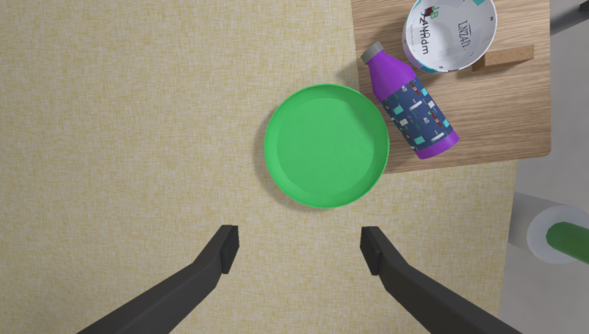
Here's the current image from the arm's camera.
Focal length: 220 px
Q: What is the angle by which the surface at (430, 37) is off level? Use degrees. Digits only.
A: 0
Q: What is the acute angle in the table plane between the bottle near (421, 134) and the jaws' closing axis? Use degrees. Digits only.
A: 54
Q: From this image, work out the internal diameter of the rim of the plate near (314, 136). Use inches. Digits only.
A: 7
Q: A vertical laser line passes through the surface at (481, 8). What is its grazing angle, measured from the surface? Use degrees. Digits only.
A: 12
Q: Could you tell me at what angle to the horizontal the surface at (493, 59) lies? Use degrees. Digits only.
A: 0
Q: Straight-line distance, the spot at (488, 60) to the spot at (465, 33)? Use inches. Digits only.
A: 2
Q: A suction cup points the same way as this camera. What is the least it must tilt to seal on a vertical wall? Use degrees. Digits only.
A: 81
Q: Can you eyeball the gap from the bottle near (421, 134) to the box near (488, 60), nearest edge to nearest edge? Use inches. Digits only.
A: 3
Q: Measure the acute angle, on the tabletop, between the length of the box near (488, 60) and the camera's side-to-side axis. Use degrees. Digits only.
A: 8
